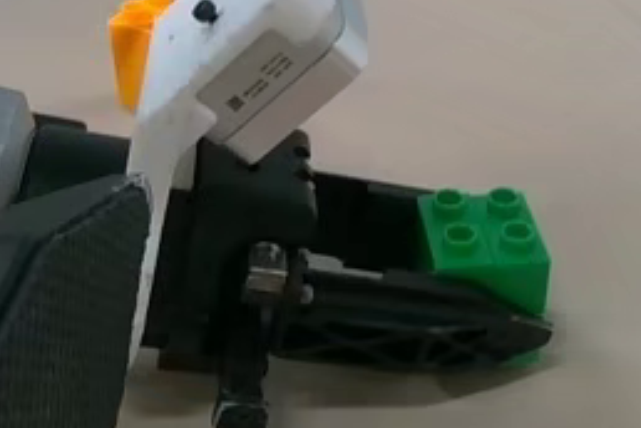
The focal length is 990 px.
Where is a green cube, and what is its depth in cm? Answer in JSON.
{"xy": [483, 240], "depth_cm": 26.7}
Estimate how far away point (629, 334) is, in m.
0.281
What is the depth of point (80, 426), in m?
0.080
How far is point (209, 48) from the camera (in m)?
0.200
